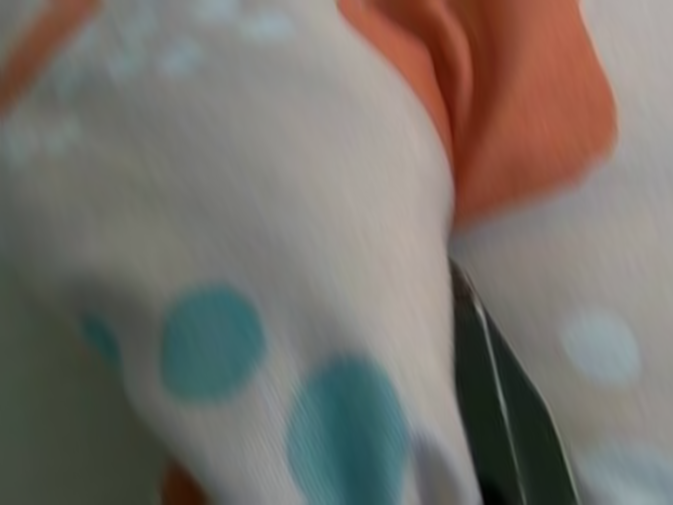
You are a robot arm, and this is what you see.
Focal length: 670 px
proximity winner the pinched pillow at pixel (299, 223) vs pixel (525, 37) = the pinched pillow at pixel (299, 223)
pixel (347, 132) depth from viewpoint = 8.2 cm
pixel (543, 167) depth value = 10.2 cm
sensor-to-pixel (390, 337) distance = 6.7 cm
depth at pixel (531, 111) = 10.2 cm
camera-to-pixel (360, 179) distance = 7.7 cm
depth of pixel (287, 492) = 6.3 cm
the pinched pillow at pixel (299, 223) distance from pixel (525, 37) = 5.5 cm
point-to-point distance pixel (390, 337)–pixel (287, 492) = 1.7 cm
